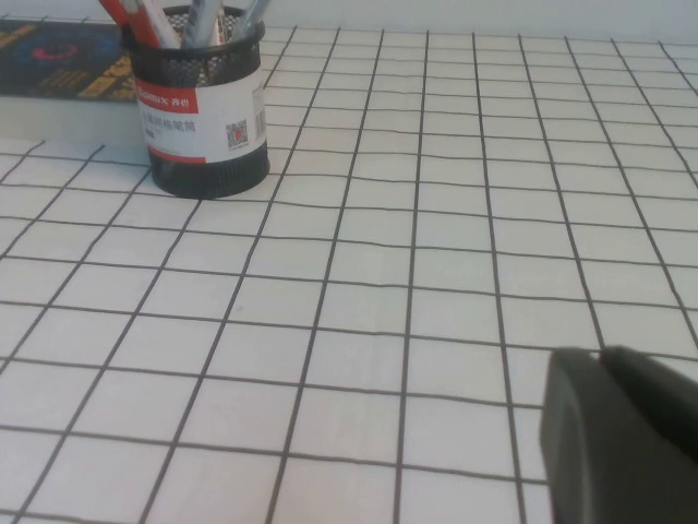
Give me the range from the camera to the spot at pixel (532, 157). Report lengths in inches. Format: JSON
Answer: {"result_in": 19.1}
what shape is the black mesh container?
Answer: Cylindrical, like a cup
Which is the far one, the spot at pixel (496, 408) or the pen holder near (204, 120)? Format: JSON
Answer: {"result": "pen holder near (204, 120)"}
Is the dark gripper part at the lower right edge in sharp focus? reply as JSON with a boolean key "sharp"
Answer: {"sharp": false}
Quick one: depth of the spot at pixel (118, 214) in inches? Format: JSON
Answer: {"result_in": 16.8}
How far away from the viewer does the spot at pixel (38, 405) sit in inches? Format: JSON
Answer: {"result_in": 11.8}
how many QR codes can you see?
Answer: There is one QR code.
